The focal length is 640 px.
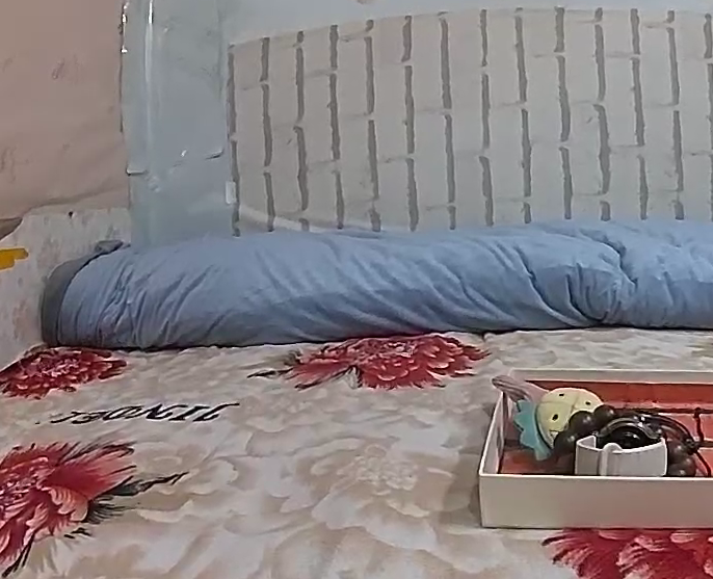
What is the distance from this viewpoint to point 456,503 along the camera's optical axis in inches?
15.15

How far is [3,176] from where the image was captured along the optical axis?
40.65 inches

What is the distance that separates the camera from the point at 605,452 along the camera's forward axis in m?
0.329

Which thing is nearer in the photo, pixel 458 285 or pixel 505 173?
pixel 458 285

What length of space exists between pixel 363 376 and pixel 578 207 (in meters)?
0.768

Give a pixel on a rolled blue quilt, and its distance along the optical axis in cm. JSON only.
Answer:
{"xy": [572, 277], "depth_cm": 88.9}

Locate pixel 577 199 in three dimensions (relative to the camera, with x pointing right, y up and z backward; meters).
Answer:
(0.449, 0.200, -1.285)

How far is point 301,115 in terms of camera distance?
1.408 m

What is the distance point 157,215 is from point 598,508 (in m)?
1.352

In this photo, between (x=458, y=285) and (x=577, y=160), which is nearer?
(x=458, y=285)

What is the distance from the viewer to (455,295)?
925 mm

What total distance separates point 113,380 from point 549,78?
3.303ft

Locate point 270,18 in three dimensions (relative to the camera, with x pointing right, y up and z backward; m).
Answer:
(-0.229, 0.630, -1.400)

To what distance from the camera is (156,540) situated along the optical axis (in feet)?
1.235

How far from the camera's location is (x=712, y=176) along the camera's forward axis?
1.205m

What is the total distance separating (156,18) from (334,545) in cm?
146.0

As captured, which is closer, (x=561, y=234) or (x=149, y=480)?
(x=149, y=480)

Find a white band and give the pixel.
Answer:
(619, 454)

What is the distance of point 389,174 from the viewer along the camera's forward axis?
1376mm
